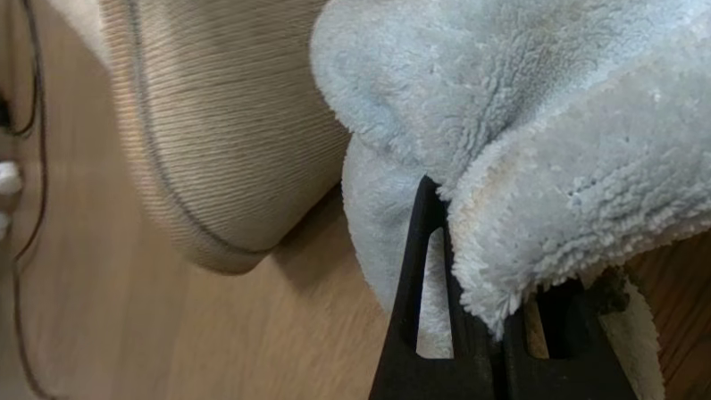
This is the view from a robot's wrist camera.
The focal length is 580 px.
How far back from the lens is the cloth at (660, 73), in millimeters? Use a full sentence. The cloth at (660, 73) lies at roughly 75 millimeters from the camera.
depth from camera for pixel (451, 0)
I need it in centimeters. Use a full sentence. Looking through the camera, pixel (451, 0) is about 9.9 centimeters away.
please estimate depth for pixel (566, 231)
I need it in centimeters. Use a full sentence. The z-distance from the camera to pixel (566, 231) is 8.0 centimeters.
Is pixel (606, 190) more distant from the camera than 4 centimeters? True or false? true
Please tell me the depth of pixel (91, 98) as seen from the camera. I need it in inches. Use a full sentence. The z-distance from the camera to pixel (91, 98) is 28.5 inches.
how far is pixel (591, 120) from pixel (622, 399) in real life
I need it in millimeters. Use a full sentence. The distance from pixel (622, 399) to pixel (591, 120) is 39 millimeters.
